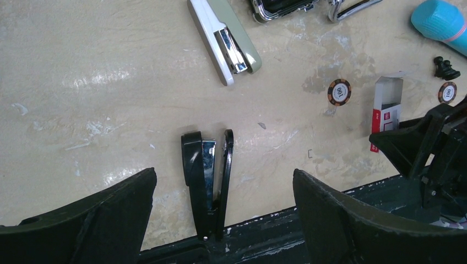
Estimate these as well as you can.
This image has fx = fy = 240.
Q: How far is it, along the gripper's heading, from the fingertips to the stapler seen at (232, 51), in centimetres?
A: 17.0 cm.
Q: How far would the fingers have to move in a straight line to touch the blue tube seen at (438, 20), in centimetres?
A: Approximately 38.2 cm.
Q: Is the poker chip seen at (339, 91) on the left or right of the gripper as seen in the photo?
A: My answer: right.
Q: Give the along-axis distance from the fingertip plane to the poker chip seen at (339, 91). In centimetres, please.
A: The poker chip seen at (339, 91): 19.9 cm.
